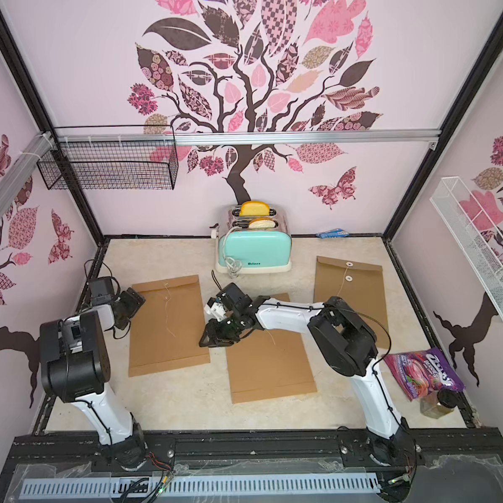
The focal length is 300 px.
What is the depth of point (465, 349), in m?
0.886
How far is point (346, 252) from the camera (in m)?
1.203
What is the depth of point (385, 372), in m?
0.884
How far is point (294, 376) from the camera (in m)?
0.878
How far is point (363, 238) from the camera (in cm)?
125.8
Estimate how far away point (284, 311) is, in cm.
65.7
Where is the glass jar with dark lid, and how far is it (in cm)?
(437, 404), 75.0 cm
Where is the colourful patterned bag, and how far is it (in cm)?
(421, 373), 84.8 cm
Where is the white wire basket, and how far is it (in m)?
(502, 284), 0.760 m
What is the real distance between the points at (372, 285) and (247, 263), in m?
0.446
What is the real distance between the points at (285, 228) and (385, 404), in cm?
60.1
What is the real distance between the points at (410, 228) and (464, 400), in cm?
61.1
